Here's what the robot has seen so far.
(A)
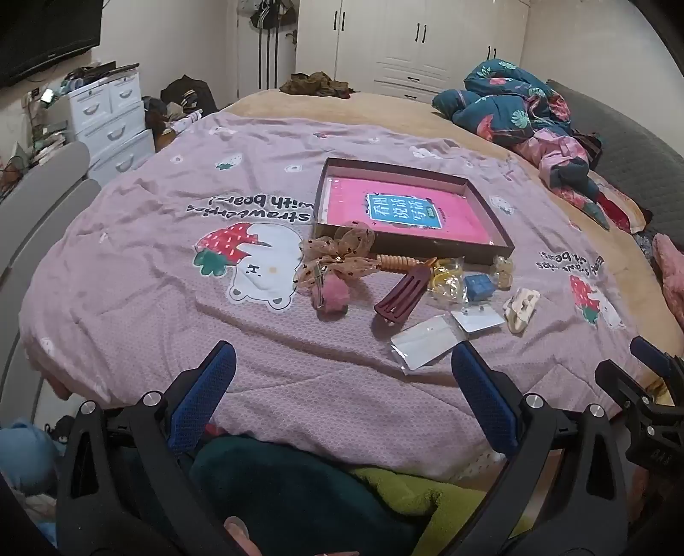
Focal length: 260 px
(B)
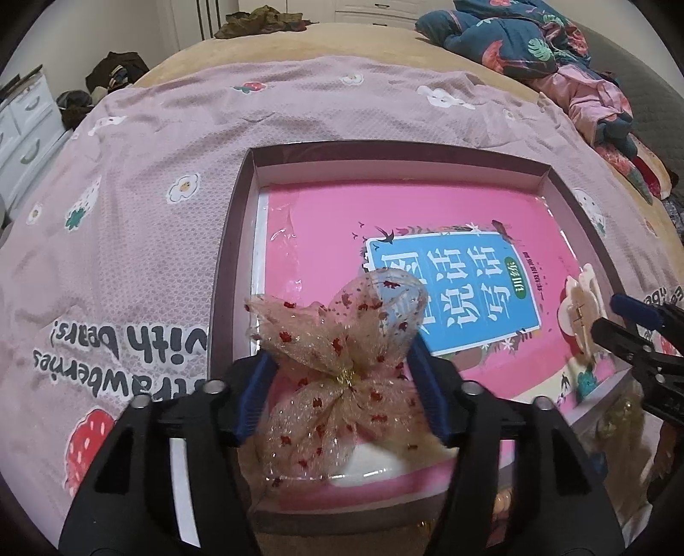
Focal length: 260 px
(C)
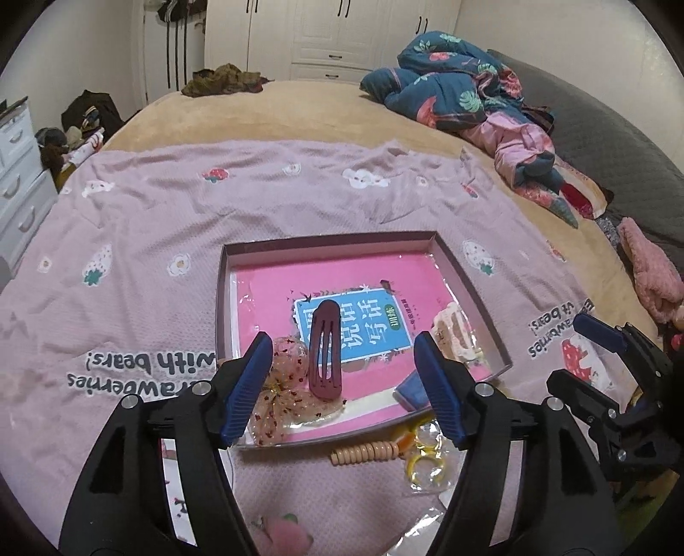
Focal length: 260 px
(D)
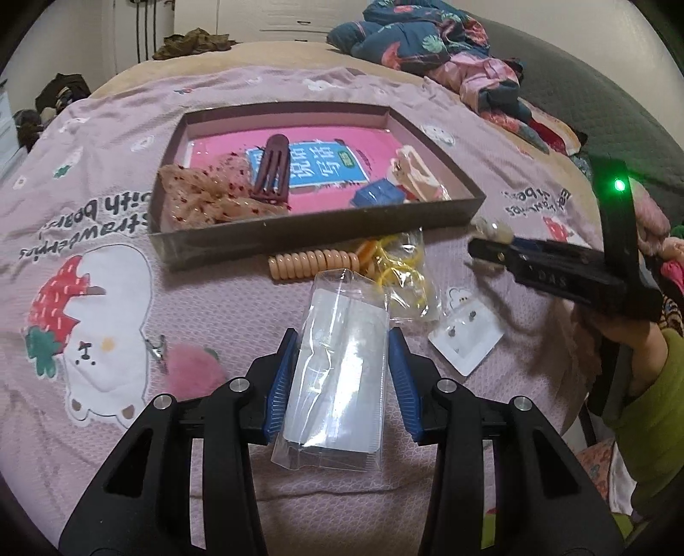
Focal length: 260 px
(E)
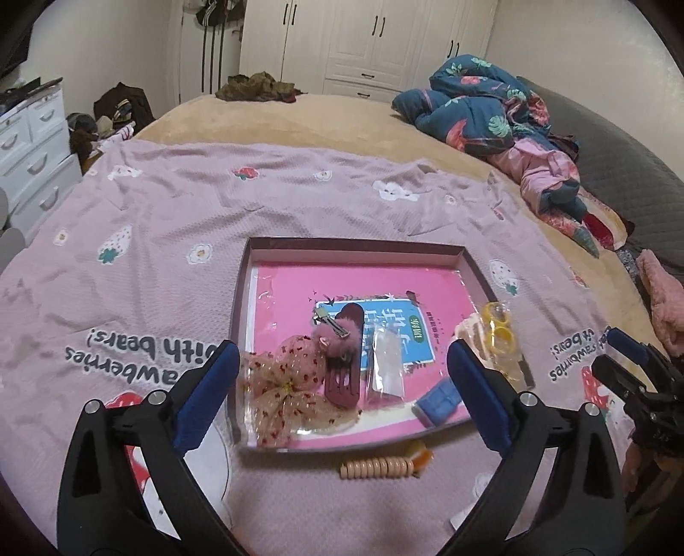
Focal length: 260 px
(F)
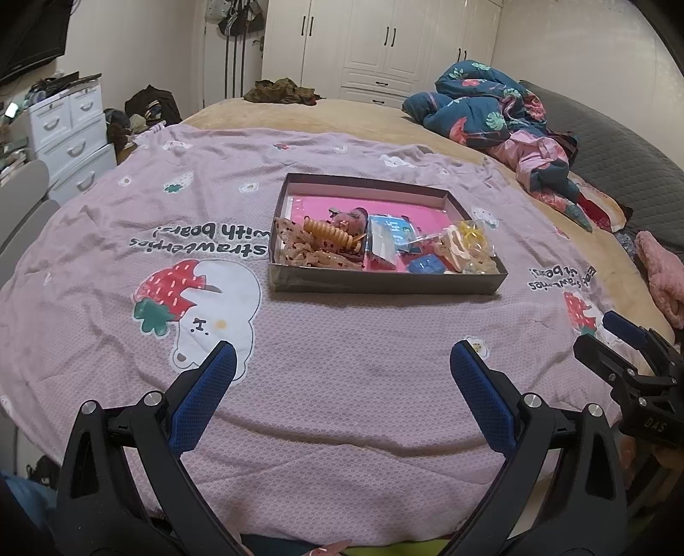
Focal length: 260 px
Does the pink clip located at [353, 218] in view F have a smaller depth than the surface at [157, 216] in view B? no
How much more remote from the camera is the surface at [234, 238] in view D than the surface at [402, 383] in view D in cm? 7.8
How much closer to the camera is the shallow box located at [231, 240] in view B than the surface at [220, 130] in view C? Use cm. 47.0
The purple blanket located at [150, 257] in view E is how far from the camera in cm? 27.2
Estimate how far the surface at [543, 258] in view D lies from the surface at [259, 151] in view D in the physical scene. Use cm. 29.4
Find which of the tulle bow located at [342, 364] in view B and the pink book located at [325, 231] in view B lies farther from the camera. pink book
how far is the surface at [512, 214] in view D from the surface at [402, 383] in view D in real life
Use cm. 31.5
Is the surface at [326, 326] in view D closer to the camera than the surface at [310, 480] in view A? yes
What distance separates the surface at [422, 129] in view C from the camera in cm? 88.8
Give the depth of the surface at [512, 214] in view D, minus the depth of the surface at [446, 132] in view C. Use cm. -64.7
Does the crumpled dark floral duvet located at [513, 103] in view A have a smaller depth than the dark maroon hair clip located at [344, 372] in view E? no
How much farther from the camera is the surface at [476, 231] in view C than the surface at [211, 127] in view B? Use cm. 21.0
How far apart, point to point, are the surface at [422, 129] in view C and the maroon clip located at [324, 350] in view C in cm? 95.7
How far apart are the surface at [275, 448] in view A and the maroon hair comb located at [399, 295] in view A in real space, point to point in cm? 20.5
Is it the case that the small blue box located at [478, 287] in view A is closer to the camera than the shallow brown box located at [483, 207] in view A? yes
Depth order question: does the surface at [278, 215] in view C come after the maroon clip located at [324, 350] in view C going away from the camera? yes
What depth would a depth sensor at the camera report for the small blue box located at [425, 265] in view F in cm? 30.7
